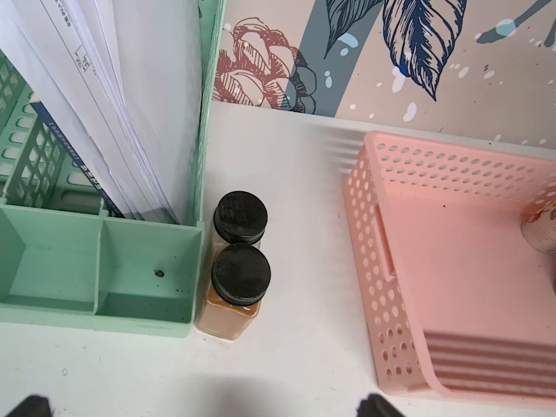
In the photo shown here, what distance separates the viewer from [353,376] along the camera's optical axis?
336 mm

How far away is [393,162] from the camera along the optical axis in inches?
17.37

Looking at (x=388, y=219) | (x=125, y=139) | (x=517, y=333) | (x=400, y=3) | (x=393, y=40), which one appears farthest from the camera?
(x=393, y=40)

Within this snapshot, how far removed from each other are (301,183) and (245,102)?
5.93 inches

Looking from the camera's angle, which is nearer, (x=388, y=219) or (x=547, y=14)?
(x=388, y=219)

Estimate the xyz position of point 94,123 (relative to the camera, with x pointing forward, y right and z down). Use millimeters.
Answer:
(205, -124, -54)

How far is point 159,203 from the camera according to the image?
0.302m

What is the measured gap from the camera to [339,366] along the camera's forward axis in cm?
33.7

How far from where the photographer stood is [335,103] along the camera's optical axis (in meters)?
0.534

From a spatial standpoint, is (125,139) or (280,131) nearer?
(125,139)

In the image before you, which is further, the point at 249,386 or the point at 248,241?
the point at 249,386

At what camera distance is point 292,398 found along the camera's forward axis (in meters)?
0.306

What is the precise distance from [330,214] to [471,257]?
177 millimetres

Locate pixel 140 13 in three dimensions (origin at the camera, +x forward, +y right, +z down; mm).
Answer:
(233, -102, -135)

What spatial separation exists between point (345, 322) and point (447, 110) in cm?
37.8

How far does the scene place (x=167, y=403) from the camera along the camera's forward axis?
26.7cm

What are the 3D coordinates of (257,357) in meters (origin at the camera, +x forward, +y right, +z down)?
(0.314, -0.021, 0.133)

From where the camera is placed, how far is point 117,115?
220 mm

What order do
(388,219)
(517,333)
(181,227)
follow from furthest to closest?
(517,333)
(388,219)
(181,227)

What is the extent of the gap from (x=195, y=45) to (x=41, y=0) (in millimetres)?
234

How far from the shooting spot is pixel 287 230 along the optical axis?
401 millimetres

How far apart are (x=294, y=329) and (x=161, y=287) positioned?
0.140 m

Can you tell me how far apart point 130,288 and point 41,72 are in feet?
0.664
